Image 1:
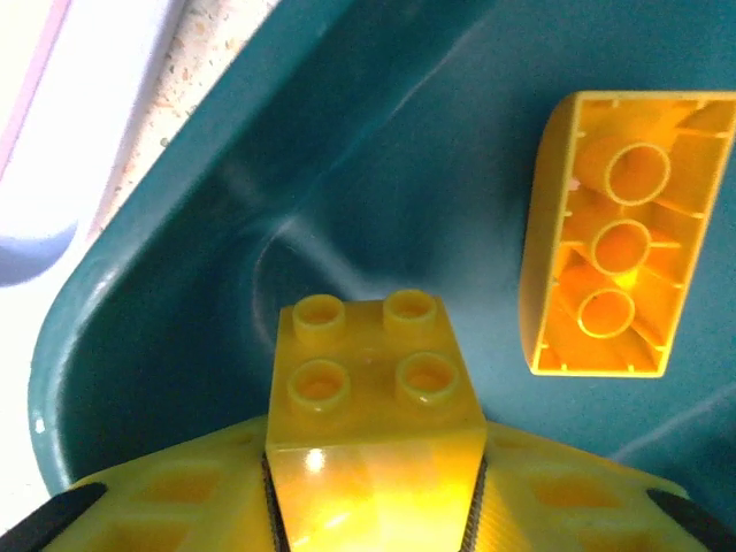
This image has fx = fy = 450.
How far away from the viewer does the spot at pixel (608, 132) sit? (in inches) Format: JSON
{"estimate_in": 3.7}

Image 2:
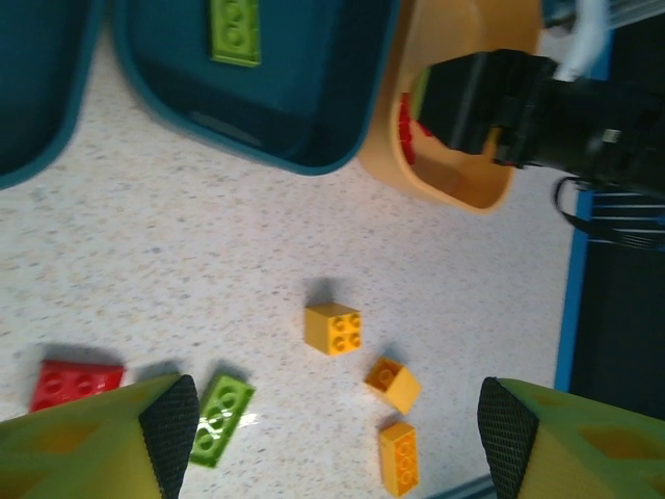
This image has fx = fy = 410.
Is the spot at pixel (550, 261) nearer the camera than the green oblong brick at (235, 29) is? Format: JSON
{"estimate": false}

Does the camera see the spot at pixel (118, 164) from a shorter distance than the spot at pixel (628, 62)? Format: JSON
{"estimate": true}

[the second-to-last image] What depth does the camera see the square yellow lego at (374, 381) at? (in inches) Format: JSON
{"estimate_in": 3.0}

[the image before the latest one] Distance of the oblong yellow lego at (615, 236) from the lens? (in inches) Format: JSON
{"estimate_in": 3.9}

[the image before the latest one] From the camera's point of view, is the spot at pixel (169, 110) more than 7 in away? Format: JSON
{"estimate": false}

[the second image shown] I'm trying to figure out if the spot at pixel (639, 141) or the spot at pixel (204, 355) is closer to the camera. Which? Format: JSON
{"estimate": "spot at pixel (639, 141)"}

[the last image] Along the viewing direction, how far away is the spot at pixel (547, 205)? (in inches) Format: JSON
{"estimate_in": 21.8}

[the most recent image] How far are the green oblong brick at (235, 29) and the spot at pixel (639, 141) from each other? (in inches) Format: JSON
{"estimate_in": 10.1}

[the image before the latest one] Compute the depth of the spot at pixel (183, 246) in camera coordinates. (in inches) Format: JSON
{"estimate_in": 2.8}

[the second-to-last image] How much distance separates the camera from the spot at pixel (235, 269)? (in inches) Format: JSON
{"estimate_in": 4.5}

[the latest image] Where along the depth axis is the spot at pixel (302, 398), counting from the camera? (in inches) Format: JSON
{"estimate_in": 13.8}

